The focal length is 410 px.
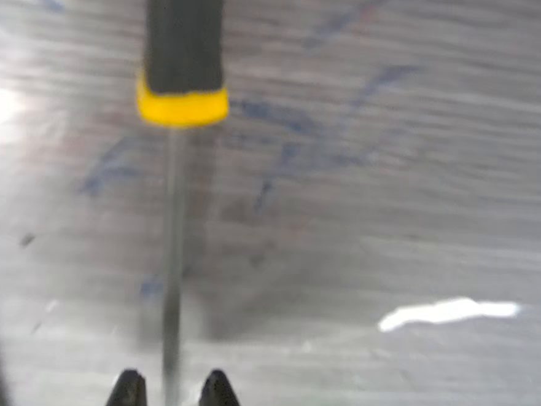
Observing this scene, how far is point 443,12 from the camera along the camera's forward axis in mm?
65

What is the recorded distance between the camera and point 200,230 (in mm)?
81

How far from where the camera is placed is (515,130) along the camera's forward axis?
8.3 cm

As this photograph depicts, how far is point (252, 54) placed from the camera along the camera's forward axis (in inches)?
2.45

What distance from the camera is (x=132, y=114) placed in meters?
0.063

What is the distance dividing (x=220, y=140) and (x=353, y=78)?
0.023m

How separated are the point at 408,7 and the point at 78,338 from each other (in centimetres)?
9.2

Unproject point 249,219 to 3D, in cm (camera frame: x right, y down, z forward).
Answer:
(-0.5, 0.3, 8.2)

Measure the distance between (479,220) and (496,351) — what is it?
47 millimetres

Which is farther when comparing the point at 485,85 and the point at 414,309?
the point at 414,309

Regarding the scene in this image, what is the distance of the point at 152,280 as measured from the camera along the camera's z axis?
0.285 ft

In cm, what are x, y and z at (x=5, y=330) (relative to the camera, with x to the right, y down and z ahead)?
(-6.1, 2.8, 8.8)

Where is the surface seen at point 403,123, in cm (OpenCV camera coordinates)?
(2.2, -1.3, 7.6)

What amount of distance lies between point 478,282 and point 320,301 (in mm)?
35

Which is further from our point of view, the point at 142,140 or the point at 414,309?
the point at 414,309

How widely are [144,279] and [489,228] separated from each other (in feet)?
0.236

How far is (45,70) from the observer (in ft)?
0.183

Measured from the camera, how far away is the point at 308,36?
0.063 metres

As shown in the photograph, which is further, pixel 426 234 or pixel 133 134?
pixel 426 234

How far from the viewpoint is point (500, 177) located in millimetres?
89

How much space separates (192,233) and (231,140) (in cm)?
2.1
